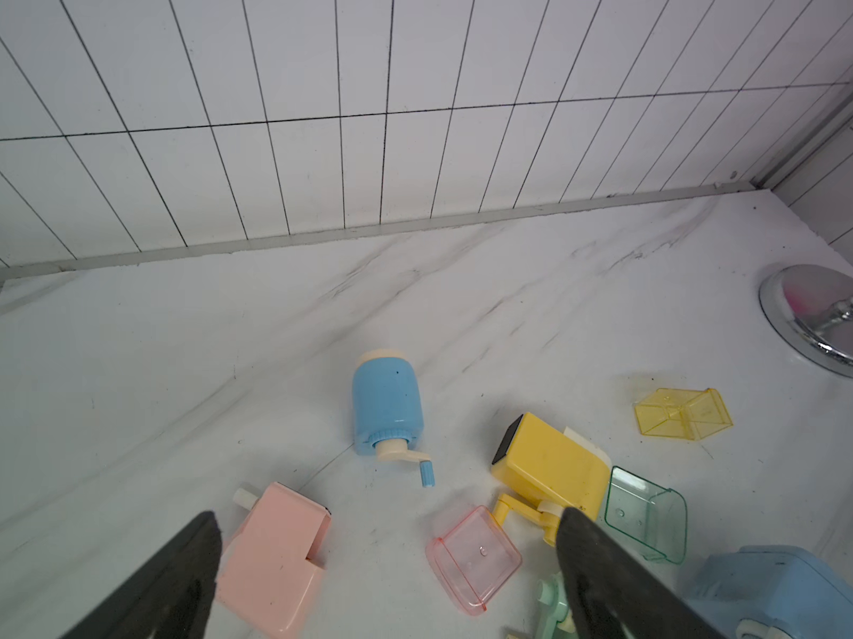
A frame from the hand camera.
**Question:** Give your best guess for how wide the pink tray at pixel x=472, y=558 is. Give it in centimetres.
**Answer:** I'd say 6.2 centimetres.

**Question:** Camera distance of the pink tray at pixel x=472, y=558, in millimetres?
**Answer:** 273 millimetres or so.

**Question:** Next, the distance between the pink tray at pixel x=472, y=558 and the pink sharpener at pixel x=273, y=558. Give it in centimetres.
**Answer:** My estimate is 14.6 centimetres.

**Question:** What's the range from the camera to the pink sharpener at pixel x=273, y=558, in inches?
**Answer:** Close to 9.6 inches.

